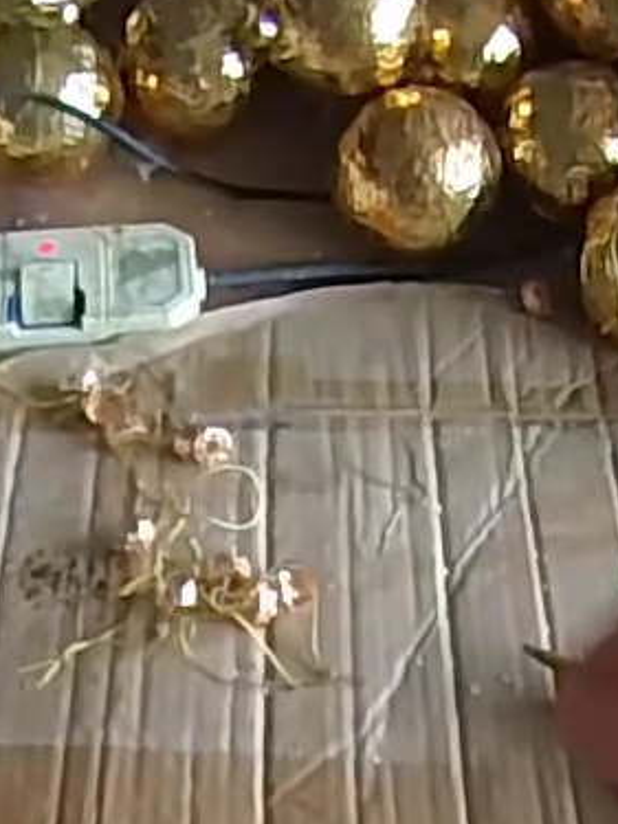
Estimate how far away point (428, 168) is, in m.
0.554
